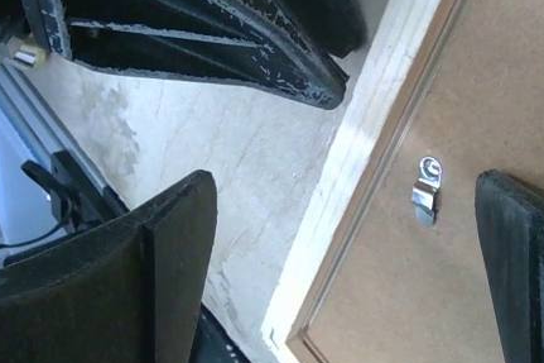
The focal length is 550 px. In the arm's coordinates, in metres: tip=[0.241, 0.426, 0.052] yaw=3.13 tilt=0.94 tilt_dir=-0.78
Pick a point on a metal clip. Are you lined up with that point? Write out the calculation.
Metal clip: at (425, 189)
Going straight down, the gripper lands at: (416, 154)
Gap right in the picture: about 0.005 m
Gap up in the picture: about -0.010 m
Picture right, in the arm's axes = (cos(yaw), sin(yaw)) = (cos(3.13), sin(3.13)) = (-1.000, 0.012)
Picture up, in the arm's axes = (-sin(yaw), cos(yaw)) = (-0.012, -1.000)
Move = gap right * picture right + gap up * picture up = 0.005 * (-1.000, 0.012) + (-0.010) * (-0.012, -1.000) = (-0.005, 0.010) m
New position = tip + move = (0.241, 0.426) + (-0.005, 0.010) = (0.236, 0.436) m
Distance to move = sqrt((-0.005)^2 + 0.010^2) = 0.011 m
Lined up (within 0.02 m)? 0.011 < 0.02, so yes
